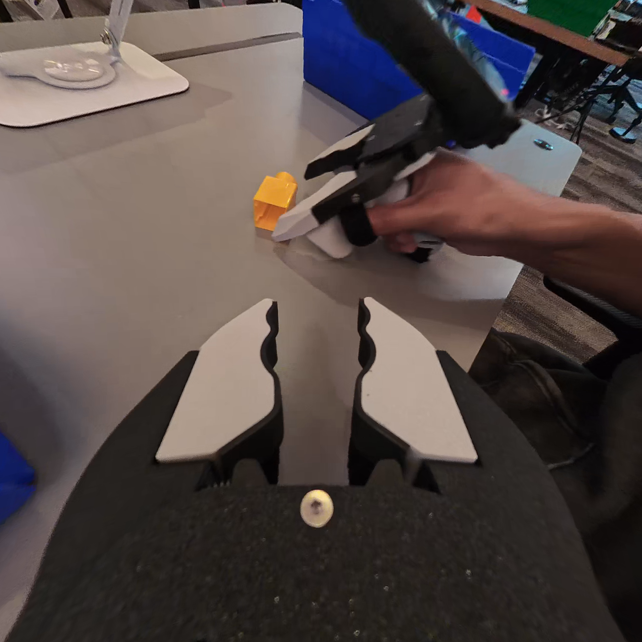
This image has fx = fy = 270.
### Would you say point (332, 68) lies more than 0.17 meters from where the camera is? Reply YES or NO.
YES

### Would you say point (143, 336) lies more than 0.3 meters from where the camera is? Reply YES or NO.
NO

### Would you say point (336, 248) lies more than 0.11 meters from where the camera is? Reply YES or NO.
YES

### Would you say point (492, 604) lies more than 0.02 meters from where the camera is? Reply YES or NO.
YES

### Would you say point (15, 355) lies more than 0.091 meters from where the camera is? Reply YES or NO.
YES

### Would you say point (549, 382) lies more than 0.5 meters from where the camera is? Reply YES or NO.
NO

